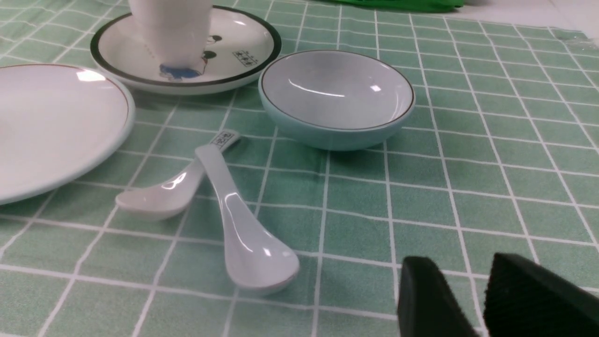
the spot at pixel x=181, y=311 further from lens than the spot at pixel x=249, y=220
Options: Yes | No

No

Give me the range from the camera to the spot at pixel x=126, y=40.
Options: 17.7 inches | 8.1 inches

17.7 inches

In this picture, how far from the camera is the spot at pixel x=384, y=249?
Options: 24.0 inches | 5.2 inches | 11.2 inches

11.2 inches

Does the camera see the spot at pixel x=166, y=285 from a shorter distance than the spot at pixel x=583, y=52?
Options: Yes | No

Yes

